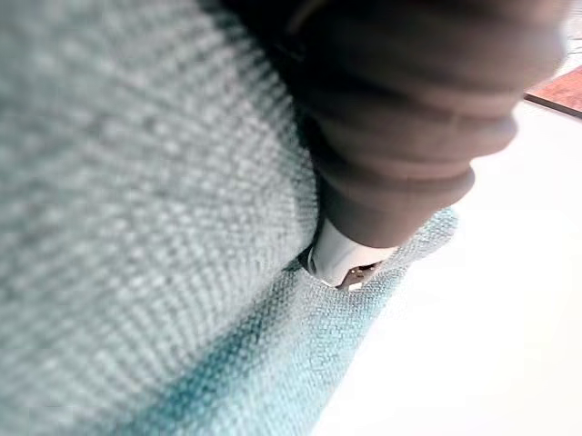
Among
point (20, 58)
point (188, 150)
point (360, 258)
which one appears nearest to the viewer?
point (20, 58)

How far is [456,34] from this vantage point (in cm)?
4.4

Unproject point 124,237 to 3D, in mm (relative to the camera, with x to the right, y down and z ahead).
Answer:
(-35, 2, 56)

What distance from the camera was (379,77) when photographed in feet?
0.171

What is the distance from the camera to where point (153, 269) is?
0.191ft

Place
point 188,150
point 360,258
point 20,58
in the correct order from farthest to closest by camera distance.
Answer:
point 360,258, point 188,150, point 20,58

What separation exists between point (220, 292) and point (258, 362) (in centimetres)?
3.1

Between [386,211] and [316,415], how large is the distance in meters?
0.096

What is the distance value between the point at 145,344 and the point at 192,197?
0.128 feet

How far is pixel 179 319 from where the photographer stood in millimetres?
73

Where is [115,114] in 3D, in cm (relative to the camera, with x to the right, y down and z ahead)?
(-3.1, -1.9, 4.7)

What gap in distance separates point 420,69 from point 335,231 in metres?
0.044

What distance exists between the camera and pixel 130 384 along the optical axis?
0.070 m

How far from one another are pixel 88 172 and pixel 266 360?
0.074m

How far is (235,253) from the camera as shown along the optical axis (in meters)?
0.068

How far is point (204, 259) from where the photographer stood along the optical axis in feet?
0.213

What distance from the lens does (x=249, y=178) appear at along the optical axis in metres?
0.066

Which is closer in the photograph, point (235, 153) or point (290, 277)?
point (235, 153)

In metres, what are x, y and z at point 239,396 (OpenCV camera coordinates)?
(-0.018, 0.053, 0.087)

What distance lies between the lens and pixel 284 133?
6.5cm

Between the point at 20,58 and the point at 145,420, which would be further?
the point at 145,420

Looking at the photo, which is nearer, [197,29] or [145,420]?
[197,29]
